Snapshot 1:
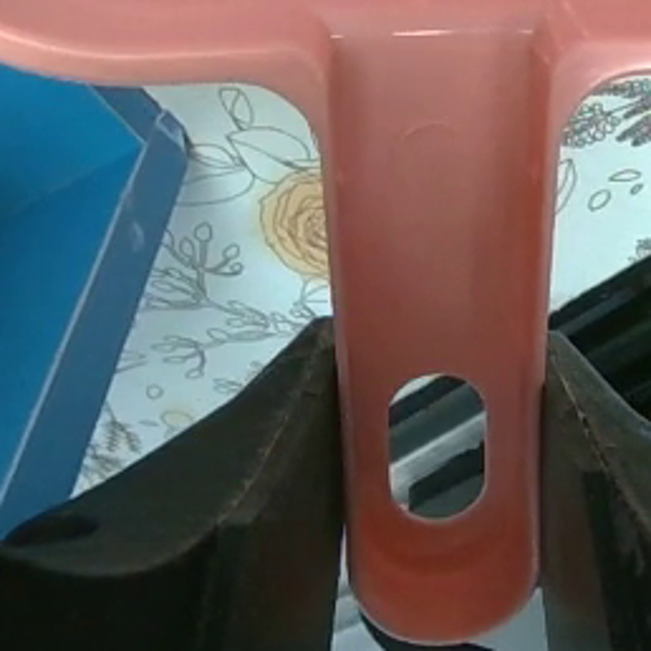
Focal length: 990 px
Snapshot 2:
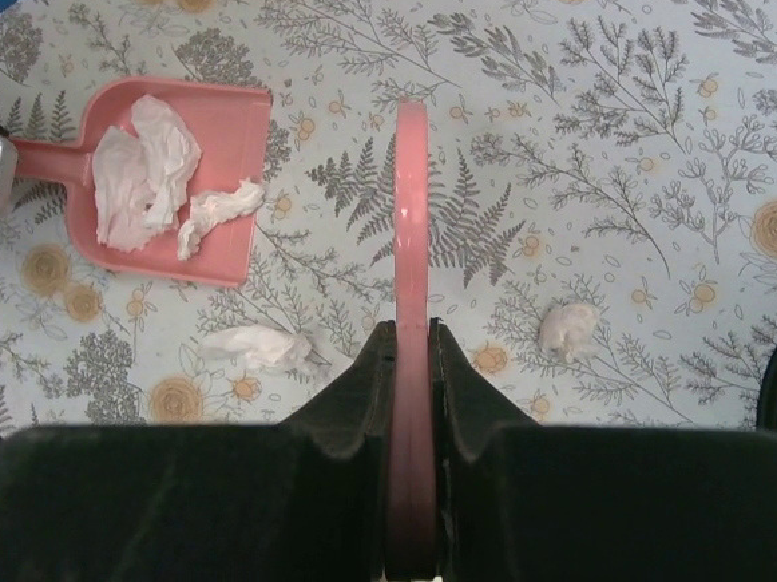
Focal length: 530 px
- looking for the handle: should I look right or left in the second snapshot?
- left
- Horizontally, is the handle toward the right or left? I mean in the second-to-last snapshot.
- right
